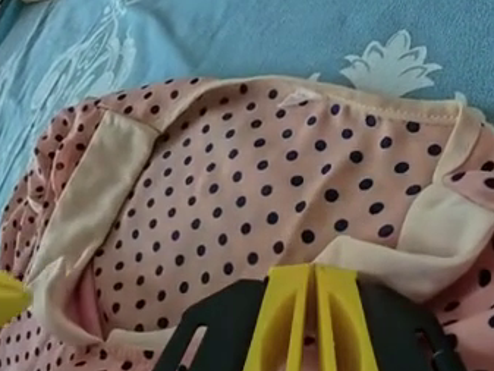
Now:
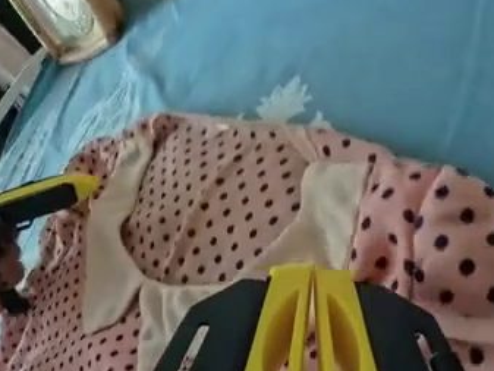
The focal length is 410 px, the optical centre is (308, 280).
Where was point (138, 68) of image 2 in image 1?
[128, 3]
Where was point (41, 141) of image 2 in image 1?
out of view
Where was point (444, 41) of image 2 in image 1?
out of view
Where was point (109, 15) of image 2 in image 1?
out of view
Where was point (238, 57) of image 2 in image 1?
out of view
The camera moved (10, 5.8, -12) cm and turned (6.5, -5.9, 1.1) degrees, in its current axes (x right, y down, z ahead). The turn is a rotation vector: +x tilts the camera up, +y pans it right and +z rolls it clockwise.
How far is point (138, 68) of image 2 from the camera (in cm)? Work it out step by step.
In image 1: (128, 3)
Lens distortion: too large to triangulate
Estimated depth: about 64.9 cm
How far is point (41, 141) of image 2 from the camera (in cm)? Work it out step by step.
In image 1: out of view, so can't triangulate
Estimated depth: about 85.4 cm
